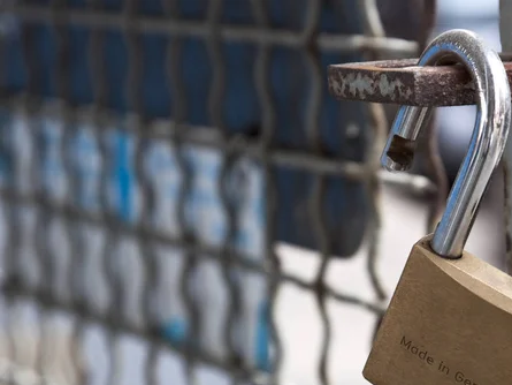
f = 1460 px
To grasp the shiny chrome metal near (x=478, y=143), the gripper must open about 0.9 in.
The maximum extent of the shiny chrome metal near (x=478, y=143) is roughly 1.7 in.
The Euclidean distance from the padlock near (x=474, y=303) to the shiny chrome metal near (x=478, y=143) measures 1.2 in.
